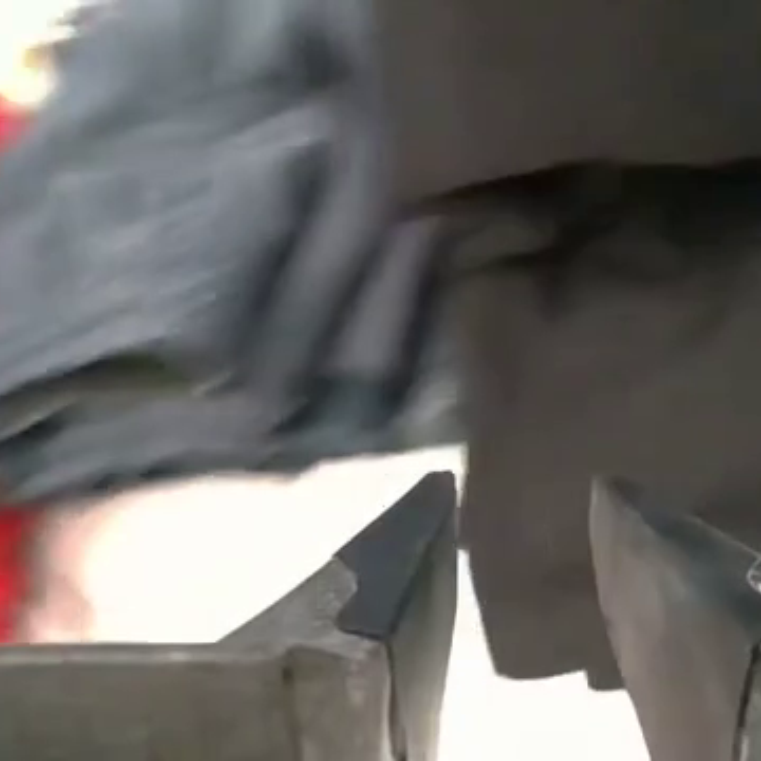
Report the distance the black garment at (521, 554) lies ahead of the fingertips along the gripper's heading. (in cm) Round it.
9 centimeters
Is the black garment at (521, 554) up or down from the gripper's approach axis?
down
